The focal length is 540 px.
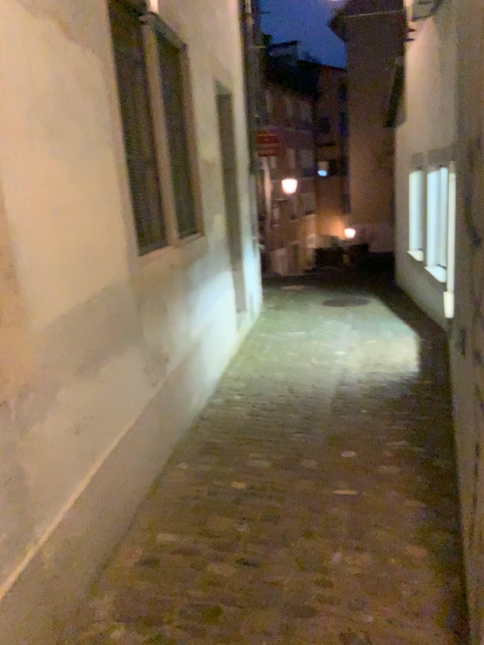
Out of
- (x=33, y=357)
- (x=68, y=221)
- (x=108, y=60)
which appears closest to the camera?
(x=33, y=357)

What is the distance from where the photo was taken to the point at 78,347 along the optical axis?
6.21 feet

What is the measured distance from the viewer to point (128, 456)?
2309mm

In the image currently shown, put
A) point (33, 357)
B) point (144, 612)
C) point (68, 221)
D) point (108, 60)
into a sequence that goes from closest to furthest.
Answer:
point (33, 357) < point (144, 612) < point (68, 221) < point (108, 60)

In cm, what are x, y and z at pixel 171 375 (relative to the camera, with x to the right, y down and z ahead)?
(-40, 34, 309)

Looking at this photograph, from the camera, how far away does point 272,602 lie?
1.73m

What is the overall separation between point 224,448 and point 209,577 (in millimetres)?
1094

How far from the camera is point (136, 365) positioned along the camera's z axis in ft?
8.25

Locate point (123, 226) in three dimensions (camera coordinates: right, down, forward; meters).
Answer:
(-0.54, -0.41, 2.49)

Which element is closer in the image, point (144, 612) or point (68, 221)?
point (144, 612)

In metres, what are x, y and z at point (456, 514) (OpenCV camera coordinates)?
(0.85, 0.79, 2.13)

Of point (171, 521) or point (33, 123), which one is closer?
point (33, 123)

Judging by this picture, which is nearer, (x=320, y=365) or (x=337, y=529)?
(x=337, y=529)

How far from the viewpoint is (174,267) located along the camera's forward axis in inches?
131

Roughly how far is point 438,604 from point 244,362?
3053mm

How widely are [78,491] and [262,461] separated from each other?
1.16m

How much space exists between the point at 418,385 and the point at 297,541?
1.99m

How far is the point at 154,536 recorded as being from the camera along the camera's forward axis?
6.92 feet

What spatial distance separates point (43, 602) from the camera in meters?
1.54

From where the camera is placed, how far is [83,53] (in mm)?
2049

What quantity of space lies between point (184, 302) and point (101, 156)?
1.42 m

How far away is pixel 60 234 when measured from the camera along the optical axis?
180 centimetres

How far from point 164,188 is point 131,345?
117 centimetres
